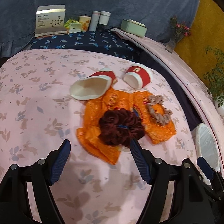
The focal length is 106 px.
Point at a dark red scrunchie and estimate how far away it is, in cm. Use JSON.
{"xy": [120, 128], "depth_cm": 16.5}
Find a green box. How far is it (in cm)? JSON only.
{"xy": [133, 27], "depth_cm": 59.9}
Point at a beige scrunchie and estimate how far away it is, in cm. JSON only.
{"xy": [158, 110], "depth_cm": 22.0}
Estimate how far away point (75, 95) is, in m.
0.208
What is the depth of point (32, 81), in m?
0.221
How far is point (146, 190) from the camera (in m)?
0.137
